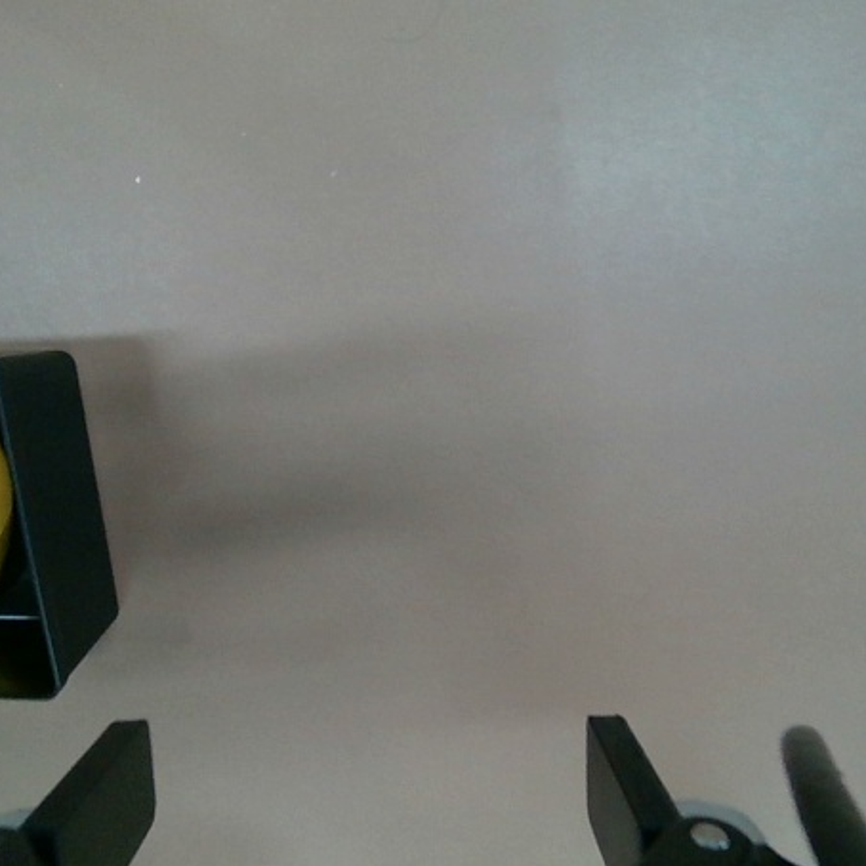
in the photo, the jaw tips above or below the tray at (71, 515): Below.
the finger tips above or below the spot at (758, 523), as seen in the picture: Below.
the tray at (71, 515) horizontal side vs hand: Left.
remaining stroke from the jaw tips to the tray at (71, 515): 36.0 cm.
